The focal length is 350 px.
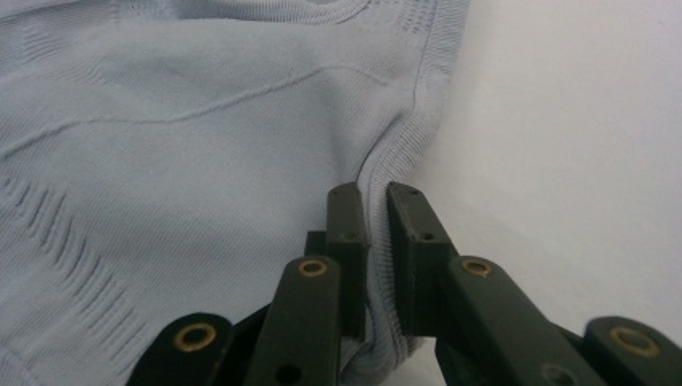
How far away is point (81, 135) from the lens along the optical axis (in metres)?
0.15

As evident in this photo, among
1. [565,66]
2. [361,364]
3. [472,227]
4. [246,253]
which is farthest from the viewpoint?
[565,66]

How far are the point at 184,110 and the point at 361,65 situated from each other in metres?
0.08

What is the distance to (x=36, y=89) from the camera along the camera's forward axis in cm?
17.1

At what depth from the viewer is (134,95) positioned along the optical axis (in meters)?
0.16

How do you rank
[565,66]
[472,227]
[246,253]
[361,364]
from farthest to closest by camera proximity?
[565,66] → [472,227] → [246,253] → [361,364]

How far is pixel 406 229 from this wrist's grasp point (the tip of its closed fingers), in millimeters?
34

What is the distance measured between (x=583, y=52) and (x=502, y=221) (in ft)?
0.32

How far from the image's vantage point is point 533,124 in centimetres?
15.2

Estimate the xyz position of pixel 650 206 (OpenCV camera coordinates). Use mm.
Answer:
(120, 6, 135)

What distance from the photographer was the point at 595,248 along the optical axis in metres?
0.13

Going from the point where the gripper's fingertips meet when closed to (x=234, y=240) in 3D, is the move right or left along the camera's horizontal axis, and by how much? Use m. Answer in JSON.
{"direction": "left", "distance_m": 0.043}

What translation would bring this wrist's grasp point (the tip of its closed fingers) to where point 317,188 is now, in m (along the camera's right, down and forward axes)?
(-0.017, -0.008, 0.011)

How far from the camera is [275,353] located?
0.164 ft

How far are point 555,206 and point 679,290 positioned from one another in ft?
0.15

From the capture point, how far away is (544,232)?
0.439ft

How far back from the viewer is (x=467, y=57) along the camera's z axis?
17.0cm

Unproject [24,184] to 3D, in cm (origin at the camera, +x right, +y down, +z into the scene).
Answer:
(-12.8, -0.3, 14.1)

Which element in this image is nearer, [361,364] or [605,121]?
[361,364]

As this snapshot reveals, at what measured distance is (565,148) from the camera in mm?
147

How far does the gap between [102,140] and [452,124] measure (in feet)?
0.50

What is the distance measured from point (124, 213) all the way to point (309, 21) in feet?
0.39

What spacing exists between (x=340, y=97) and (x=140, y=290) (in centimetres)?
9.5

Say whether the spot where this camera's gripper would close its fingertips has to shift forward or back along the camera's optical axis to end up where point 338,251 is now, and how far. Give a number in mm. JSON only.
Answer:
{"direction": "back", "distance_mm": 37}

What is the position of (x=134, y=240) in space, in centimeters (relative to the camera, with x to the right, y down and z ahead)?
(-6.8, 1.6, 11.5)

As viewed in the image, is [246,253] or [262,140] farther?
[262,140]
